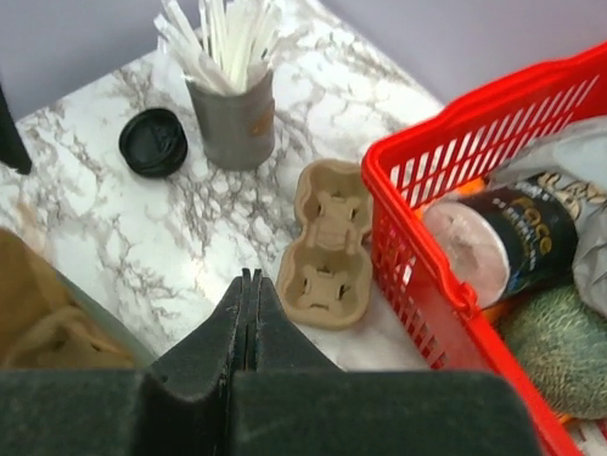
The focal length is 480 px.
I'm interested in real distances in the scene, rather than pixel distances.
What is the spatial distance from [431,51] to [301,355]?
2.327 ft

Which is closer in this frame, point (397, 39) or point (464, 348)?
point (464, 348)

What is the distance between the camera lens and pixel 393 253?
1.552 feet

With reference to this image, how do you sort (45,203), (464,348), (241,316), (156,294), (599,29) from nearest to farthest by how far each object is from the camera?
(241,316), (464,348), (599,29), (156,294), (45,203)

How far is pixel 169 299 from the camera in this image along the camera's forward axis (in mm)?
592

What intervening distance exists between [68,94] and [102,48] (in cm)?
9.5

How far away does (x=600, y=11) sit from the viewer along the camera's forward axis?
49.1 cm

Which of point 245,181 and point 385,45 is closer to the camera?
point 245,181

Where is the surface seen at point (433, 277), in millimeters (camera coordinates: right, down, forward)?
(97, 38, 366)

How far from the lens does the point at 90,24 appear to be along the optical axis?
719 mm

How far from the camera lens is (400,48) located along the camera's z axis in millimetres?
755

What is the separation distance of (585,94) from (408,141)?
0.729 feet

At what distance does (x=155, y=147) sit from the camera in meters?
0.646

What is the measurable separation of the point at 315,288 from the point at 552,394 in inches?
10.45

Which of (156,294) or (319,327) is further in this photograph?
(156,294)

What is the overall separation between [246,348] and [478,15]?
2.087ft

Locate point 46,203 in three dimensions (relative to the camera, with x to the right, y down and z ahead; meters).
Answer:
(-0.362, -0.034, 0.649)

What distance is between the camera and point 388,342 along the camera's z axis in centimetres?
57.6

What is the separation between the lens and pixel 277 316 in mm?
108

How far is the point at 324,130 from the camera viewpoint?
71.5cm

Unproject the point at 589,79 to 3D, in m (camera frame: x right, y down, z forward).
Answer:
(0.280, -0.146, 0.482)

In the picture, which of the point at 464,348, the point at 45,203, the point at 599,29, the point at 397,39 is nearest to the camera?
the point at 464,348

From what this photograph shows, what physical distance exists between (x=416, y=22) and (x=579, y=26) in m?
0.240
